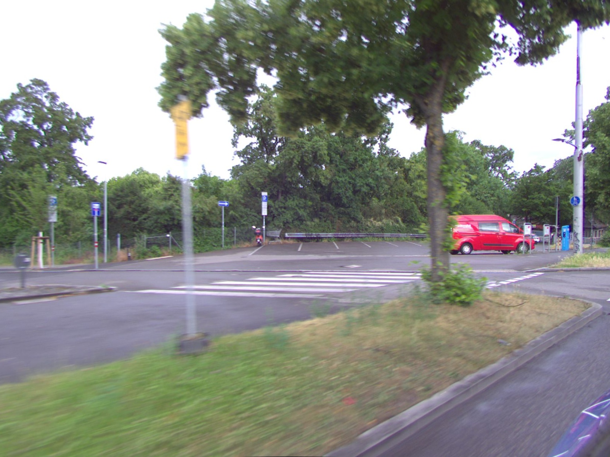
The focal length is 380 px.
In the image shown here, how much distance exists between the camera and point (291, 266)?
15622 millimetres

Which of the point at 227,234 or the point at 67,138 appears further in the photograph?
the point at 67,138

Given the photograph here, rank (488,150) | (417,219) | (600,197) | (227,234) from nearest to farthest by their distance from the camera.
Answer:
(227,234)
(600,197)
(417,219)
(488,150)

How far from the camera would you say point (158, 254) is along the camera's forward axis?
22601 mm

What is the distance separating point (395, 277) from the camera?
490 inches

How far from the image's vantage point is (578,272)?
1351cm

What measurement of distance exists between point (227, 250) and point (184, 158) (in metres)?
18.9

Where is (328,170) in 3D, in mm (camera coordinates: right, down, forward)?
(1758, -4271, 28784)

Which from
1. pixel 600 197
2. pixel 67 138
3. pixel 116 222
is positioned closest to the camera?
pixel 116 222

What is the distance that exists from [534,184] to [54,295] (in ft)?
217

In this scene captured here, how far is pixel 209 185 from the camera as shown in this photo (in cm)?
3086

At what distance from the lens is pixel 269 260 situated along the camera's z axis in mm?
17311

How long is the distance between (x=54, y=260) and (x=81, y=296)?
19751mm

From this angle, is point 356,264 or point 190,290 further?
point 356,264

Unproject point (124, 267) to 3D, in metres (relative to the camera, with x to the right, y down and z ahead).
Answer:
(-8.42, 1.77, 17.30)

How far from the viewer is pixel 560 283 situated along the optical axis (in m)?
10.7

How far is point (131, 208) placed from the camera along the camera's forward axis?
23.3 meters

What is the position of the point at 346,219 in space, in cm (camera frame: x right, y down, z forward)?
(361, -78, 3302)

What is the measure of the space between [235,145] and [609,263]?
25.2 m

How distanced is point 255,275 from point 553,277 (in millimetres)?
9506

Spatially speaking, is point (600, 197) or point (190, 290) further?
point (600, 197)

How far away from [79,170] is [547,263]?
116 feet

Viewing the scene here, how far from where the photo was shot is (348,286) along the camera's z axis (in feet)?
34.3
